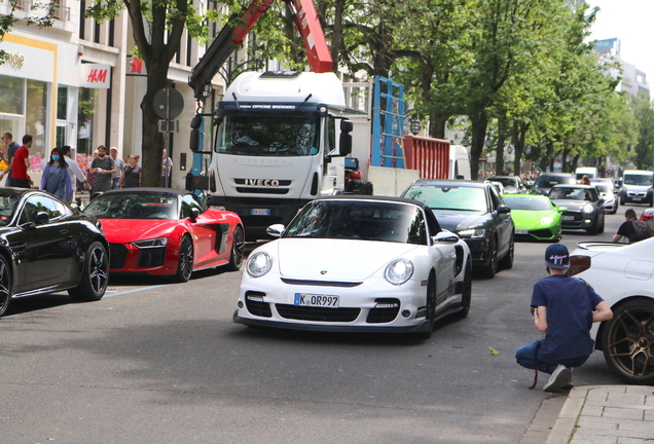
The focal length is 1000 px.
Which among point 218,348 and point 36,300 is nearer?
point 218,348

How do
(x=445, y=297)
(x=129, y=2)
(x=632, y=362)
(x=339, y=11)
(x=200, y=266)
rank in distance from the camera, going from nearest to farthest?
1. (x=632, y=362)
2. (x=445, y=297)
3. (x=200, y=266)
4. (x=129, y=2)
5. (x=339, y=11)

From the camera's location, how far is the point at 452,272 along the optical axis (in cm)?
1094

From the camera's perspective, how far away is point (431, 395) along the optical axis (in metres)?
7.21

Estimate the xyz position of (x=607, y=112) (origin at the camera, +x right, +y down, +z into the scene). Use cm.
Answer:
(2050, -801, 7306)

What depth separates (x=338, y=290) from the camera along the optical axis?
9.09 metres

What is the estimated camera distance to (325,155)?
19094mm

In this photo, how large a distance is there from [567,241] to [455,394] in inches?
858

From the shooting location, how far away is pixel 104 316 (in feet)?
34.9

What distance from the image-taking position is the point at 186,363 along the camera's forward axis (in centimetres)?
805

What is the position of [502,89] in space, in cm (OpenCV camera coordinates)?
(794, -598, 4522)

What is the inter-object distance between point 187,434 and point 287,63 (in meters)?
25.9

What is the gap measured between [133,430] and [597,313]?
3.48 metres

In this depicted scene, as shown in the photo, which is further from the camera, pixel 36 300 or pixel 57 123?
pixel 57 123

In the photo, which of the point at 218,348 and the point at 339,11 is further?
the point at 339,11

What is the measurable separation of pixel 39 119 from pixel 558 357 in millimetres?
27148

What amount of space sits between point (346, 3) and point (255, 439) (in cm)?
2688

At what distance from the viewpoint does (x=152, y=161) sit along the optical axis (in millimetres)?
20750

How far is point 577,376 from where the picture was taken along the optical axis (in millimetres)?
8250

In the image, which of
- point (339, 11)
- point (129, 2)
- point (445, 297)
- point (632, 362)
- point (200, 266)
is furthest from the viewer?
point (339, 11)

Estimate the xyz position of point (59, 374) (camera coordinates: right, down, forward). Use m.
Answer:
(-1.99, 1.13, 7.41)

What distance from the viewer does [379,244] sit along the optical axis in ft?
32.6

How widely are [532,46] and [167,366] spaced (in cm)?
3866
